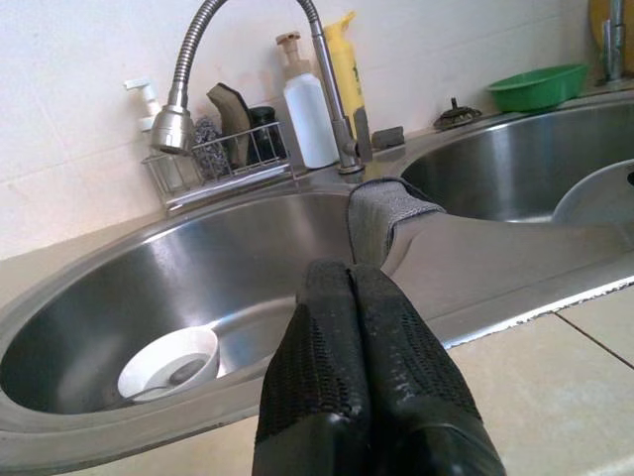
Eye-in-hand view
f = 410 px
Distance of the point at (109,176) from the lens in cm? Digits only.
59.7
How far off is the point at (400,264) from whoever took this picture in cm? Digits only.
28.5
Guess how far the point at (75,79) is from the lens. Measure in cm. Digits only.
54.8
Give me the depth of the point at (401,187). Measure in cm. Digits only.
43.5
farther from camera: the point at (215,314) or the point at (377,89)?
point at (377,89)
